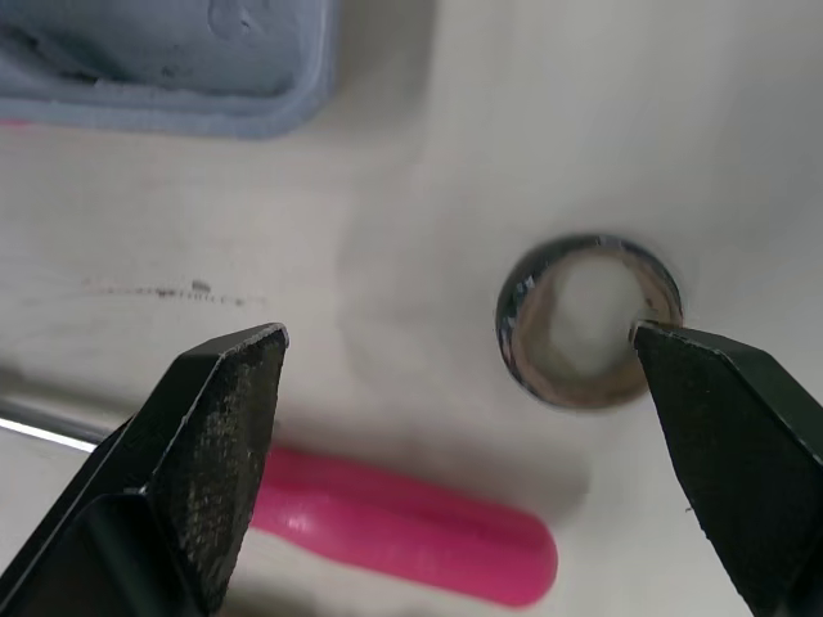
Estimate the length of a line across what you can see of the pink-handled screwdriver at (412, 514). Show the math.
Physical size ≈ 2.2 cm
Endpoints: (395, 576), (422, 481)
Apparent size = sqrt((422 - 395)^2 + (576 - 481)^2) = 99 px
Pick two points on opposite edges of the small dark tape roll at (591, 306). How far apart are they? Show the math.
Physical size ≈ 4.1 cm
Endpoints: (540, 400), (628, 240)
Apparent size = sqrt((628 - 540)^2 + (400 - 240)^2) = 183 px
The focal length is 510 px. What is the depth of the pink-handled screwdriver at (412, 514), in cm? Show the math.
Depth = focal length * physical size / apparent size = 510 * 2.2 / 99 = 11.3 cm
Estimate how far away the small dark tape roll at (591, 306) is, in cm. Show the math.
Depth = focal length * physical size / apparent size = 510 * 4.1 / 183 = 11.4 cm
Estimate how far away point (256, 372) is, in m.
0.084
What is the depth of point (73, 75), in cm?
9.0
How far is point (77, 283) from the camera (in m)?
0.111
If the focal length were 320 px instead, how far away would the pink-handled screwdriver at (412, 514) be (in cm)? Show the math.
Depth = focal length * physical size / apparent size = 320 * 2.2 / 99 = 7.1 cm
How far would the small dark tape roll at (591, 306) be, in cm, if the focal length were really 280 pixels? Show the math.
Depth = focal length * physical size / apparent size = 280 * 4.1 / 183 = 6.3 cm
